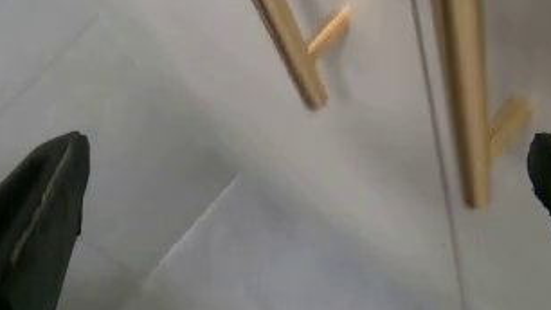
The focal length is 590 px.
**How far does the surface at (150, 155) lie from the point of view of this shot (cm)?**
It's about 74.8 cm away.

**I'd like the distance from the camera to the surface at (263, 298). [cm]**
Somewhere near 85.5 cm.

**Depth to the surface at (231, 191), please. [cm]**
Somewhere near 90.1 cm.

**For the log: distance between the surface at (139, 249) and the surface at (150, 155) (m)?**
Roughly 0.160 m.

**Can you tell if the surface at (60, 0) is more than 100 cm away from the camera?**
no

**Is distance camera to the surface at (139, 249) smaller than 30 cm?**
no

